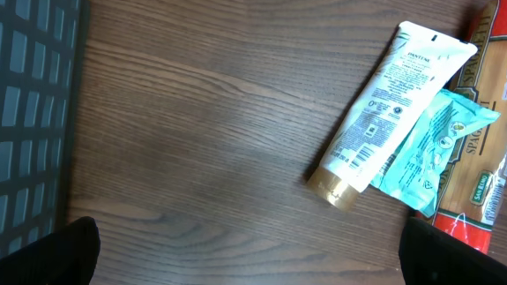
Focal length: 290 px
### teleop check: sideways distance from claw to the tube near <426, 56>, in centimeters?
Right by 18.4 cm

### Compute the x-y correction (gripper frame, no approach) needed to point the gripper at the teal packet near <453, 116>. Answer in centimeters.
Right by 20.5 cm, then down by 3.7 cm

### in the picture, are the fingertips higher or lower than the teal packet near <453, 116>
Lower

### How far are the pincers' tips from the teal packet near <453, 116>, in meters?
0.280 m

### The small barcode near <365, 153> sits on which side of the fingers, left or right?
Right

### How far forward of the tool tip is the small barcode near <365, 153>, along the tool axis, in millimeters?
164 mm

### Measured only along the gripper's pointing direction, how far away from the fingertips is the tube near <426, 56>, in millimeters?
221 mm

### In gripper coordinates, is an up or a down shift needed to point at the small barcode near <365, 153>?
Down

